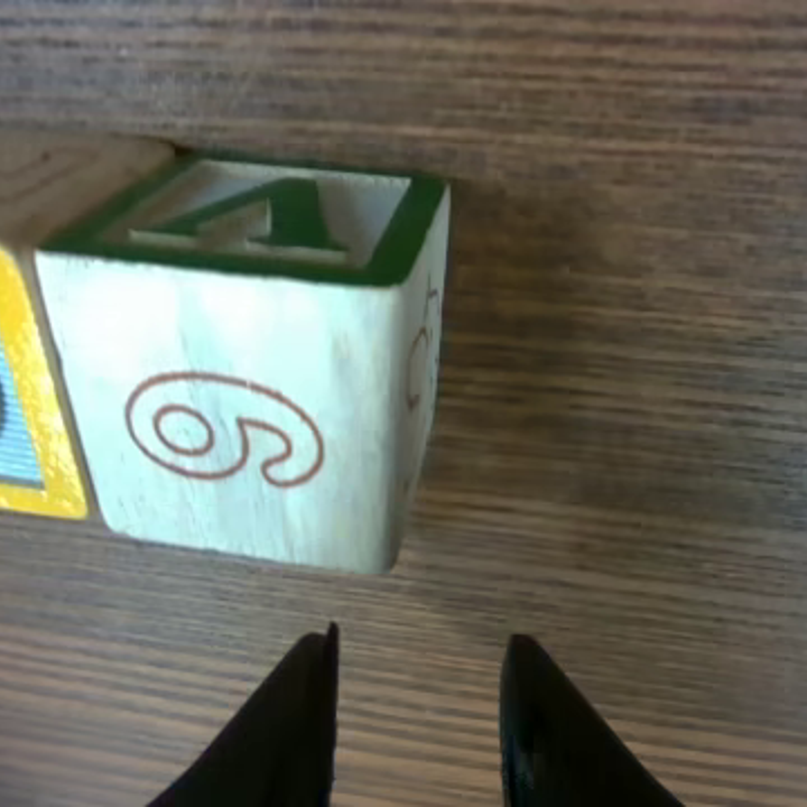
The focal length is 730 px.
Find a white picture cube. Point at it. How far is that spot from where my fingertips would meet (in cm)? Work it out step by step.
Where the fingertips would meet: pixel (417, 668), depth ~ 9.5 cm
White picture cube: pixel (243, 288), depth ~ 5.4 cm
Forward = object depth - fingertip depth = 5.4 - 9.5 = -4.1 cm
Right of the fingertips ~ -1.3 cm
Down from the fingertips ~ -4.3 cm
Straight-line distance = sqrt(forward**2 + right**2 + down**2) = sqrt((-4.1)**2 + (-1.3)**2 + (-4.3)**2) = 6.1 cm
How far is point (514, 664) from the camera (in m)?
0.084
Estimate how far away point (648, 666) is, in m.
0.111
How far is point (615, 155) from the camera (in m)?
0.072
